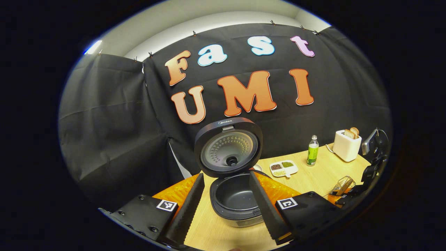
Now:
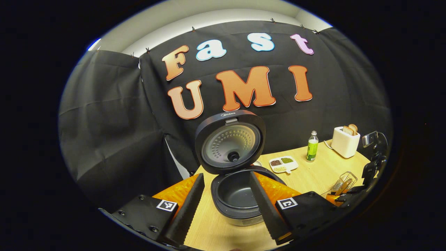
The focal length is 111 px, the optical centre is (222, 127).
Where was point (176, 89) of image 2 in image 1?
[179, 94]
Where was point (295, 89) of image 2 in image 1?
[296, 93]
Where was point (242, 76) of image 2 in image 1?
[243, 81]
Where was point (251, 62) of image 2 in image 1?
[252, 67]
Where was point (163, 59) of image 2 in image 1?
[165, 64]
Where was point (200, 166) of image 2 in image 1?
[201, 170]
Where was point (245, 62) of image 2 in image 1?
[245, 67]
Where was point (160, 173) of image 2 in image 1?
[163, 176]
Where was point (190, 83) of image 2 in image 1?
[193, 88]
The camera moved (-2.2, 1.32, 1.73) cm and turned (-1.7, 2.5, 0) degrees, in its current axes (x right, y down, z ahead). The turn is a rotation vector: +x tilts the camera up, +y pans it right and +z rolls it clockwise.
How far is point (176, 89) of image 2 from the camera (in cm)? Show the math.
Match in image 1: (179, 94)
Lens distortion: too large to triangulate
Depth ≈ 80.9 cm
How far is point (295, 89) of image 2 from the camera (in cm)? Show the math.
Match in image 1: (296, 93)
Lens distortion: too large to triangulate
Depth ≈ 60.0 cm
